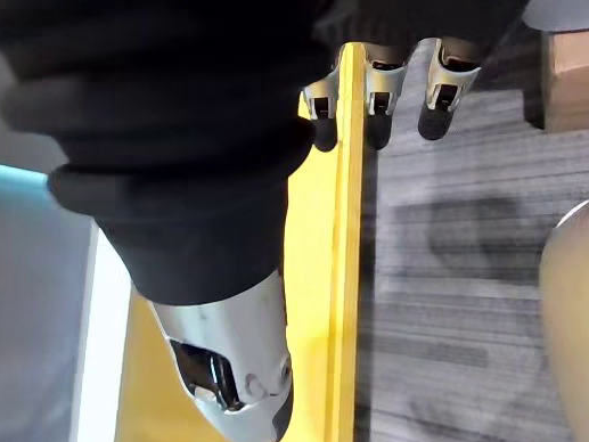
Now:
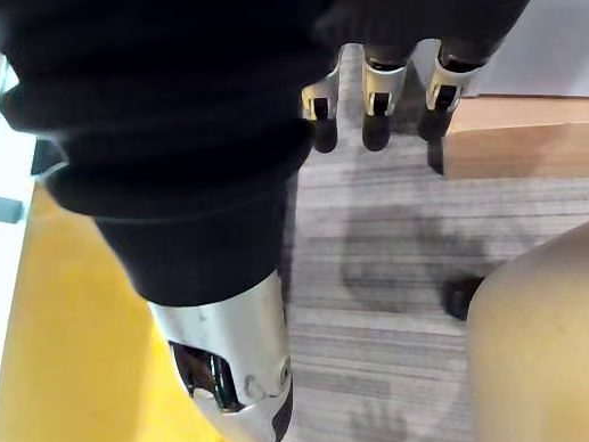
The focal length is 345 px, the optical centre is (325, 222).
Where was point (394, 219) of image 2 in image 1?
[486, 182]
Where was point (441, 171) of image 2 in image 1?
[541, 124]
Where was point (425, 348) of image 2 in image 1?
[527, 315]
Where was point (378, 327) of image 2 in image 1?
[473, 294]
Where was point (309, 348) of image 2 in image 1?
[399, 315]
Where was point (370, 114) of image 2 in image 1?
on the gripper
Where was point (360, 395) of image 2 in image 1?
[456, 363]
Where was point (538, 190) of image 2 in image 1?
out of view
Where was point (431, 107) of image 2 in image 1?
on the gripper
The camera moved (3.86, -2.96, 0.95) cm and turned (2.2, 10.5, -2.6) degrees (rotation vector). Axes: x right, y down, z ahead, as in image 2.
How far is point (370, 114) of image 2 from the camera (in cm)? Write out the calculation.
Same point in image 1: it moves with the camera, so can't triangulate
Depth ≈ 17.7 cm
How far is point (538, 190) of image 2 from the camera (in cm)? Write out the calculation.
Same point in image 1: out of view, so can't triangulate
Depth ≈ 54.2 cm
